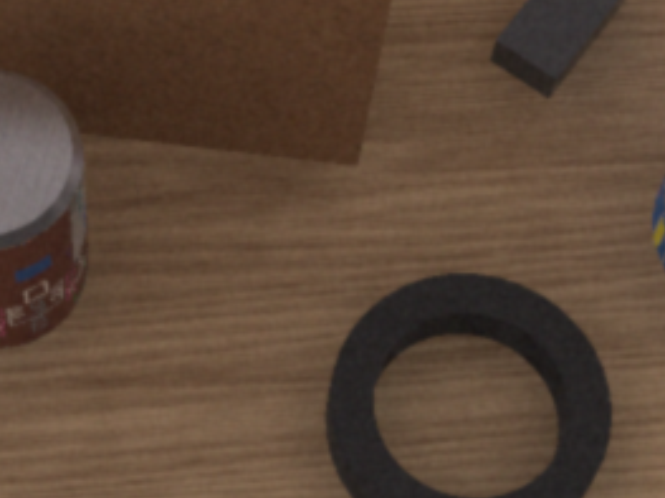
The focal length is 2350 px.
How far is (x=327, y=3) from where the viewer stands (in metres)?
0.86

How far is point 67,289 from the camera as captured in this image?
36.14 inches

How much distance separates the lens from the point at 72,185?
2.800 feet

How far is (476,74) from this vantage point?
100.6 cm

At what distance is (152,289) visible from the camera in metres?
0.96
